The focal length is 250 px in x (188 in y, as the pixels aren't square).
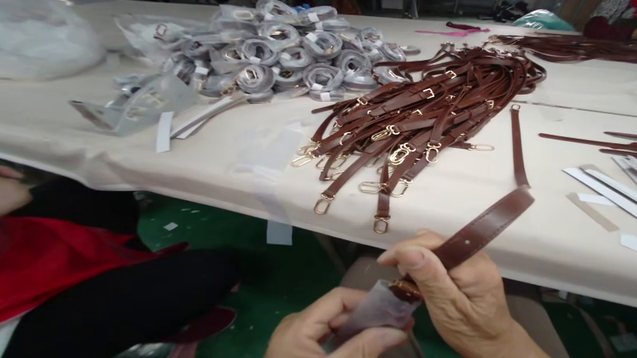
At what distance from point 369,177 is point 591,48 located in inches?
54.29

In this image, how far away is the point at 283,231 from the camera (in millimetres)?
575

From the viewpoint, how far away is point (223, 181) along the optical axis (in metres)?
0.543

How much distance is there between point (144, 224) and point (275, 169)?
1.196 m

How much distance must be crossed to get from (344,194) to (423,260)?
0.939ft

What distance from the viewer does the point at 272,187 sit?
492 millimetres

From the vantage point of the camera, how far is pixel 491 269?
0.150 m

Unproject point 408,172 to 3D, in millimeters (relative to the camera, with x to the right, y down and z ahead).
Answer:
(158, -13, 427)

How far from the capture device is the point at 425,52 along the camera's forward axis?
91.9 centimetres

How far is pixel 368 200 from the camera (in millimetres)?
420

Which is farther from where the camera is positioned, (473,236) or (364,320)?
(364,320)

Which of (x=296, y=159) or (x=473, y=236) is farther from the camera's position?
(x=296, y=159)

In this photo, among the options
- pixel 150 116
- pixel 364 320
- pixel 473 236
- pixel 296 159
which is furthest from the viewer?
pixel 150 116

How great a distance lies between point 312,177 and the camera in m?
0.467

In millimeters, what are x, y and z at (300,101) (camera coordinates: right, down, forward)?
(-48, -280, 690)

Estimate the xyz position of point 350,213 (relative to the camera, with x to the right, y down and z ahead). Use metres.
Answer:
(0.056, 0.078, 0.440)

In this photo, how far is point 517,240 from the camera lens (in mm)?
318

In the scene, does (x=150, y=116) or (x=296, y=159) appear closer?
(x=296, y=159)

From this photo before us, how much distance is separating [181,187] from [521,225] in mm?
643

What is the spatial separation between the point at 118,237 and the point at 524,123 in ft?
3.951

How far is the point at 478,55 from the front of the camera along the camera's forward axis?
759mm

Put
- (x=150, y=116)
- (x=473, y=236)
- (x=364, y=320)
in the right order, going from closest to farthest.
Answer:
(x=473, y=236) → (x=364, y=320) → (x=150, y=116)

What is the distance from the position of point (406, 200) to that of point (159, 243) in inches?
49.20
